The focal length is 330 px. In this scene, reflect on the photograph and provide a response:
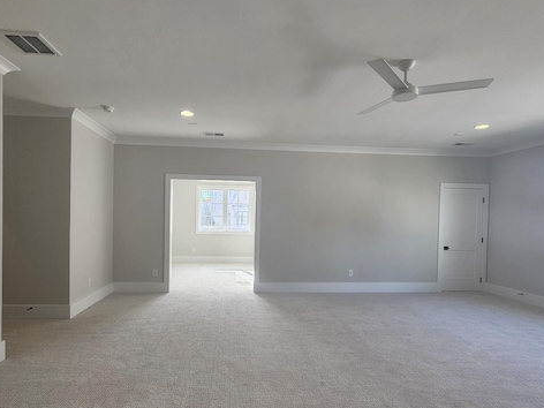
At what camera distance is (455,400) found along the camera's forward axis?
7.93 feet

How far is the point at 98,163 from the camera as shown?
16.4ft

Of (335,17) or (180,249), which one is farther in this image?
(180,249)

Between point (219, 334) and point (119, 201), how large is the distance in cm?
316

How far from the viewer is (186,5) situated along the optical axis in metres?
2.02

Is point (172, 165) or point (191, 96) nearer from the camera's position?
point (191, 96)

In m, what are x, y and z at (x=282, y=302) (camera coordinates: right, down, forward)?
(0.16, 1.55, 5.13)

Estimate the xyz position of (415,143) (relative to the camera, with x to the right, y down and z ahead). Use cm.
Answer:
(242, -101, 580)

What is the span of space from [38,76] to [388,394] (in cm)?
407

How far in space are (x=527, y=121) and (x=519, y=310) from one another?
8.98ft

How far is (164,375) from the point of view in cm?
265

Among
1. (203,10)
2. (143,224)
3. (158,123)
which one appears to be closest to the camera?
(203,10)

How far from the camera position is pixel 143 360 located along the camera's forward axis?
2918 millimetres

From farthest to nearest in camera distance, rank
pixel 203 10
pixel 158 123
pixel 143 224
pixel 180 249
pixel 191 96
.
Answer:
1. pixel 180 249
2. pixel 143 224
3. pixel 158 123
4. pixel 191 96
5. pixel 203 10

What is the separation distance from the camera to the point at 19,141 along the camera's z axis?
406cm

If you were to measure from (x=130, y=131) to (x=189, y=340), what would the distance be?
340cm

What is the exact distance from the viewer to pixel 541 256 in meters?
5.34

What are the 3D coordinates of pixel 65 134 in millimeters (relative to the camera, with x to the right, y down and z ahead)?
(-2582, -857, 4114)

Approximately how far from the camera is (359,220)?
6.13 metres

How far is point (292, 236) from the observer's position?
596cm

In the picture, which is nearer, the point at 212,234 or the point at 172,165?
the point at 172,165

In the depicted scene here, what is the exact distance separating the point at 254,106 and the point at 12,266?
356cm

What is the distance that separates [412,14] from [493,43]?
77cm
